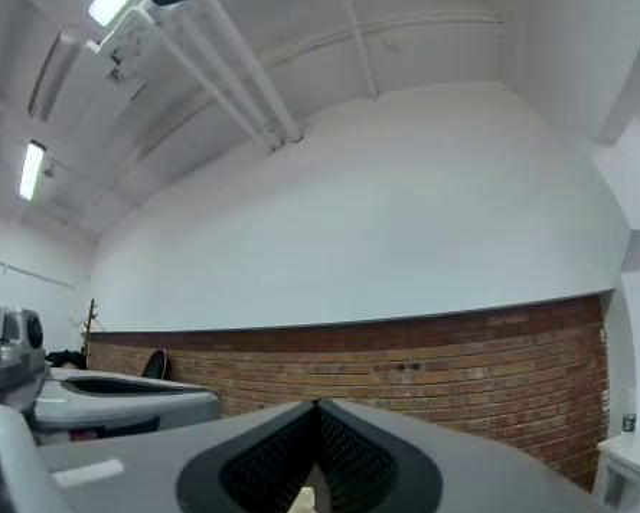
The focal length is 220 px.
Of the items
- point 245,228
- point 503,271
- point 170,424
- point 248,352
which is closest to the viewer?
point 170,424

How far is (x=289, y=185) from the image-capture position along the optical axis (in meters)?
1.429

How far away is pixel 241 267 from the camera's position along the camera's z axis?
4.312 ft

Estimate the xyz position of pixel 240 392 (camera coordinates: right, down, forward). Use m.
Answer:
(-0.506, 0.832, 1.138)

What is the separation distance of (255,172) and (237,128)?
55.4 centimetres

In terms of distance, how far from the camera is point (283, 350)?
3.753ft

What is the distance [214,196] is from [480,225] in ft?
6.098

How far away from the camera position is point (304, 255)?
1.173 metres

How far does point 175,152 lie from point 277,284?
6.035ft

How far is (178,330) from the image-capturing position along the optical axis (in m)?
1.354

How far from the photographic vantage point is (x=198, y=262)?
4.933 ft

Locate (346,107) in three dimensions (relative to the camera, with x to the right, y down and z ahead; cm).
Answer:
(20.1, -115.6, 156.1)

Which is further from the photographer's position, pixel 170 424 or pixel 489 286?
pixel 489 286

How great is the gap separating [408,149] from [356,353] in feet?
3.894

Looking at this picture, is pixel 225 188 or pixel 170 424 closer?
pixel 170 424

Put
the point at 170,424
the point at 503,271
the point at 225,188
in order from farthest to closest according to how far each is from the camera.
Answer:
the point at 225,188
the point at 503,271
the point at 170,424

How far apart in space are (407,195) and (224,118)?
1624 millimetres

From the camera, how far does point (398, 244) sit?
3.304 feet

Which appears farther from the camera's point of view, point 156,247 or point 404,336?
point 156,247

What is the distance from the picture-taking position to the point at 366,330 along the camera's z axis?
1.027 m

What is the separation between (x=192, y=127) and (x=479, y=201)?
2.211 meters

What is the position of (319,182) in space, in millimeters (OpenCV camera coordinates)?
(-4, -458, 1340)

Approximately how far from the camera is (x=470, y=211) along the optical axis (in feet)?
3.076
